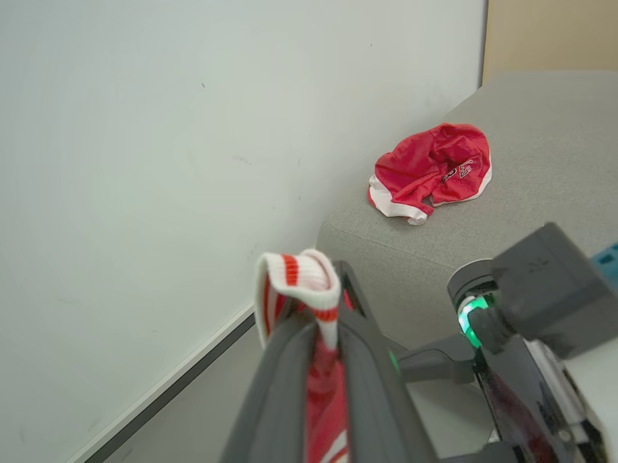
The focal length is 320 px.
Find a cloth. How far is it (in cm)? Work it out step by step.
Pixel: (436, 166)
Edges: (370, 202), (488, 144)
Size in the image = √((488 − 370)² + (202 − 144)²) = 131 px
Actual size ≈ 23.5 cm
Depth = focal length × actual size ÷ size in the image = 320 × 23.5 ÷ 131 = 57.4 cm
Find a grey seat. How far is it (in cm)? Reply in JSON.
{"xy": [576, 126], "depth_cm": 63.3}
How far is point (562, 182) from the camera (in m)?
0.52
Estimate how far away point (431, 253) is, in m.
0.51
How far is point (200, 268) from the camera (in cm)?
72.5
